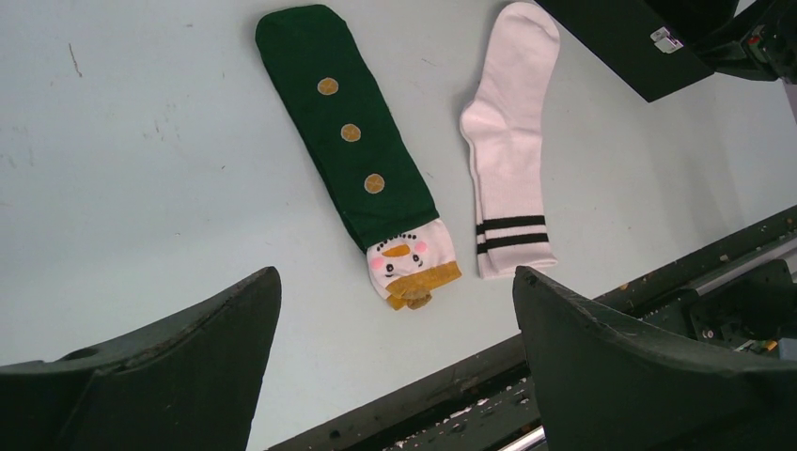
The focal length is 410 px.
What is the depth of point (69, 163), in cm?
28.1
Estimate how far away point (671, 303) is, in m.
0.46
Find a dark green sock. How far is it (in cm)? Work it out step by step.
Position in the image: (324, 84)
Edge pixels: (304, 140), (384, 100)
Span in pixels = √((384 − 304)² + (140 − 100)²) = 89 px
Physical span ≈ 7.9 cm
Distance from the camera = focal length × physical span ÷ span in pixels = 410 × 7.9 ÷ 89 = 36.4 cm
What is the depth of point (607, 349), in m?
0.08
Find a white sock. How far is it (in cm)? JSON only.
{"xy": [502, 116], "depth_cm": 39.7}
